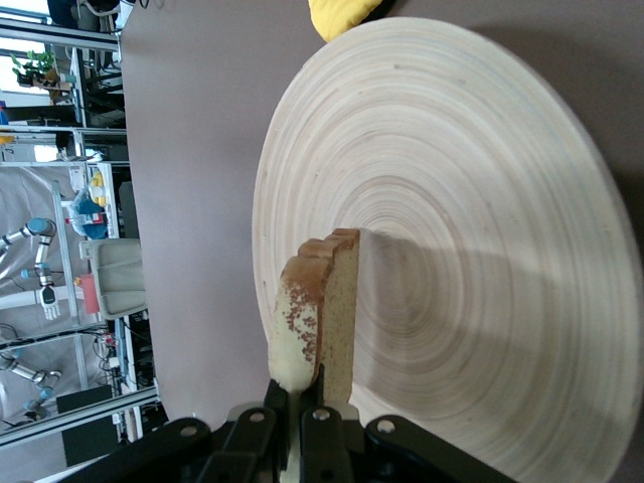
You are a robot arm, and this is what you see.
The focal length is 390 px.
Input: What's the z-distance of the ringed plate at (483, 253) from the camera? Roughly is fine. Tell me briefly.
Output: 20 centimetres from the camera.
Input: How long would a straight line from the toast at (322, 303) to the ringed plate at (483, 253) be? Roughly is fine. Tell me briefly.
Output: 10 centimetres
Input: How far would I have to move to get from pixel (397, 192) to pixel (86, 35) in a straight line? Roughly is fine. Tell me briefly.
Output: Somewhere around 134 centimetres.
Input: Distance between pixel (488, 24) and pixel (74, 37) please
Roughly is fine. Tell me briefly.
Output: roughly 136 centimetres
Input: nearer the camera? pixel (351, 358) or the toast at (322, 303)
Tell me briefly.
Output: The toast at (322, 303), I think.
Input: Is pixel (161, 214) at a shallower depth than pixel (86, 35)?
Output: Yes.
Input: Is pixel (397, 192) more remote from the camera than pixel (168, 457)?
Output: Yes.
